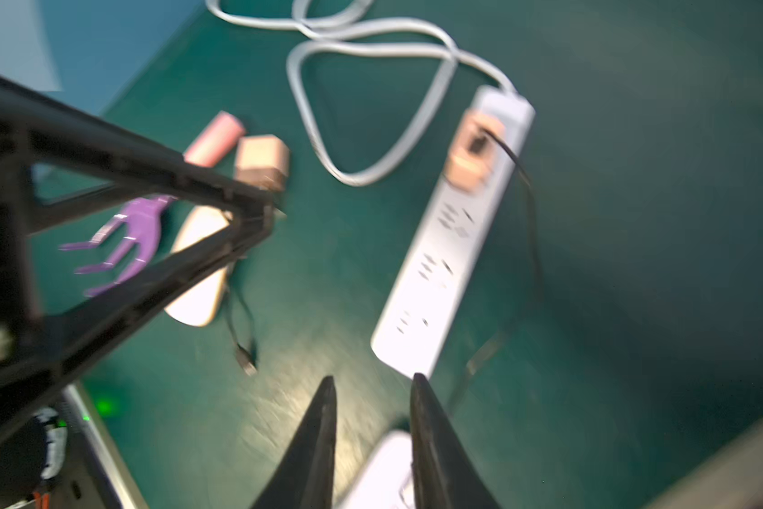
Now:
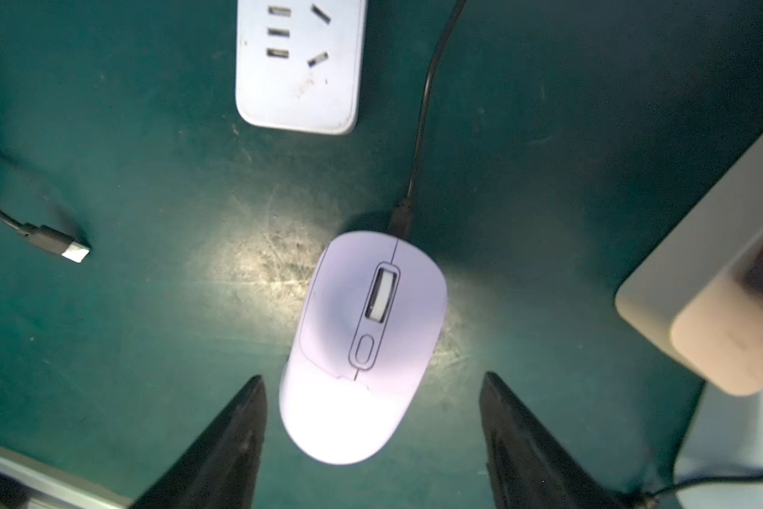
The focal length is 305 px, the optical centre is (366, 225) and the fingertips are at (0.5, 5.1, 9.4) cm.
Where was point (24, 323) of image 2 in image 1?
[194, 394]
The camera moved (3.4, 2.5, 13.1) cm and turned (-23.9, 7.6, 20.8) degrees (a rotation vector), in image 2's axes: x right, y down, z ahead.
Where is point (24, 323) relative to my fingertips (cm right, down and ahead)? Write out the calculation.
In image 1: (194, 394)
Lens distortion: small
With the camera's turn undone = (194, 394) rotated by (23.9, -7.6, -20.8) degrees = (216, 310)
Shift in x = 216 - 24 = 192 px
Pixels from centre = 216 - 366 = -150 px
Depth = (focal length * move right - pixels from centre * move ahead) / shift = (305 * 3.4 - (-150) * 13.1) / 192 = (1037 - (-1965)) / 192 = 3002 / 192 = 15.6 cm
Right of the camera ~ -17.6 cm
Down from the camera ~ 4.7 cm
Offset = (right, down, depth) - fingertips = (-17.6, 4.7, 15.6) - (0.5, 5.1, 9.4) = (-18.1, -0.4, 6.2) cm
Between the fingers? no
